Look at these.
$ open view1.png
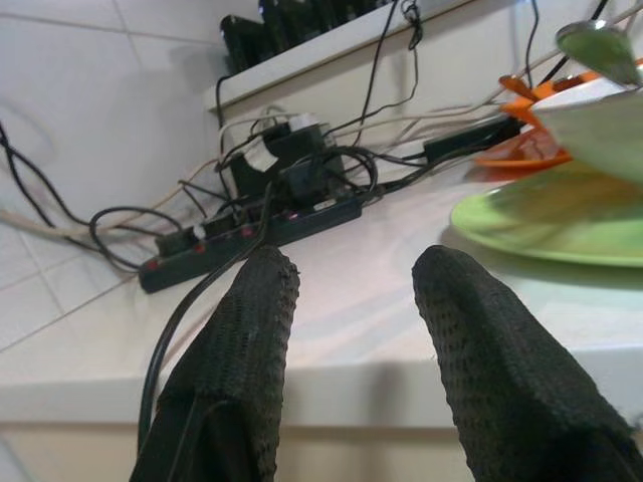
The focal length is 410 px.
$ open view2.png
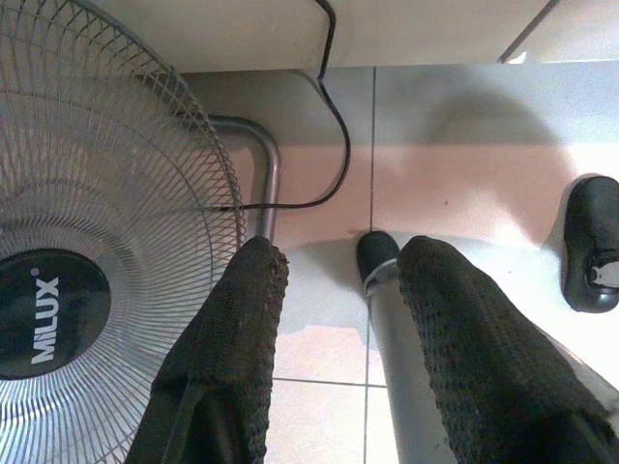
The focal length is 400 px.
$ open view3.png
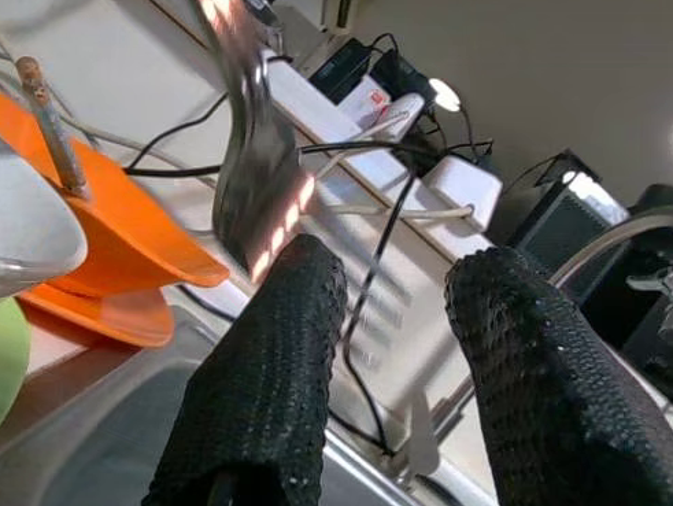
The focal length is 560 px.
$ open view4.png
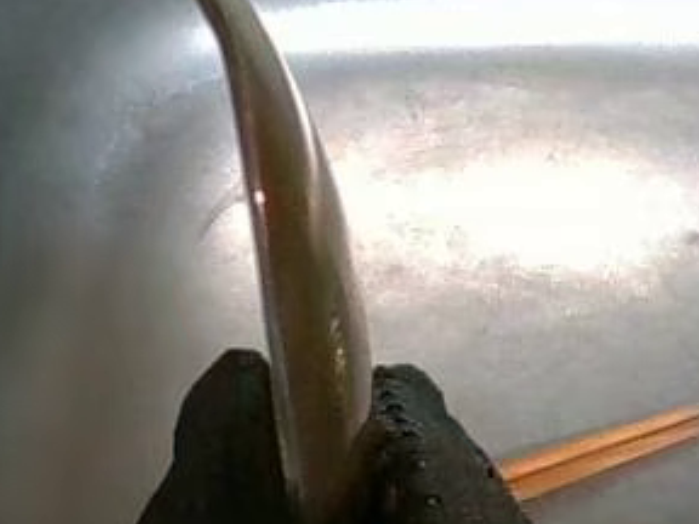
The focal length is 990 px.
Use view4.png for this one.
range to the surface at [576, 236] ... 387 mm
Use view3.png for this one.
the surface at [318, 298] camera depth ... 82 mm
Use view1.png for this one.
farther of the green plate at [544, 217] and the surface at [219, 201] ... the surface at [219, 201]
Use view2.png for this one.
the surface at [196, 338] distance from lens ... 64 mm
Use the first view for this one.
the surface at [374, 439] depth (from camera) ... 201 mm
